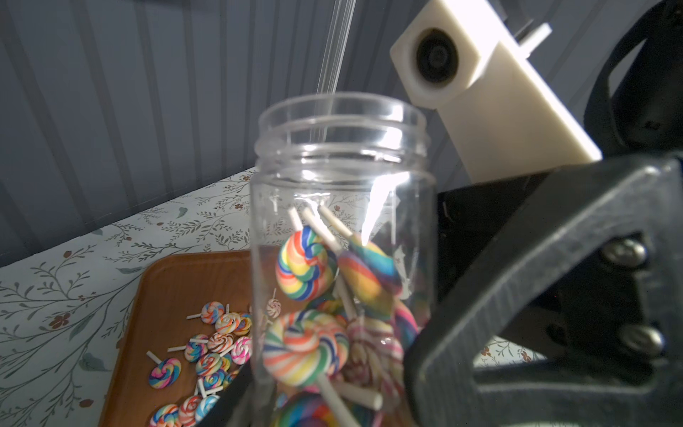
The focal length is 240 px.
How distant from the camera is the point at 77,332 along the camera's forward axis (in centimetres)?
25.4

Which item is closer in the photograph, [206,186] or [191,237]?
[191,237]

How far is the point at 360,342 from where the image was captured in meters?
0.06

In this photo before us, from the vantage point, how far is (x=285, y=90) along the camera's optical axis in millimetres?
553

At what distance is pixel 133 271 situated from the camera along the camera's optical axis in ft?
1.04

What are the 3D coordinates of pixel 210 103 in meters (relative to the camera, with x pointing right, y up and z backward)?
(-0.226, 0.177, -0.412)

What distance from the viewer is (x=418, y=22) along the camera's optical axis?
0.08m

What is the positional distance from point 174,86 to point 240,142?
0.17m

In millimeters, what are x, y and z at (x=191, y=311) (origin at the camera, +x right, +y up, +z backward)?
(-187, -116, -299)

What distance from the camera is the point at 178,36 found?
326 mm

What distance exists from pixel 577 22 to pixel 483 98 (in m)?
0.56

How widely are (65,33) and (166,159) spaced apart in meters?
0.17

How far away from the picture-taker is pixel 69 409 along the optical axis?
0.705 ft

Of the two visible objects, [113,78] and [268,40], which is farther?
[268,40]

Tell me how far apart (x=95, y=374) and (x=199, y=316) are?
0.311ft

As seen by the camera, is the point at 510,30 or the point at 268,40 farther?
the point at 268,40

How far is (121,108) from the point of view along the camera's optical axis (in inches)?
12.26

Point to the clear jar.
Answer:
(344,207)
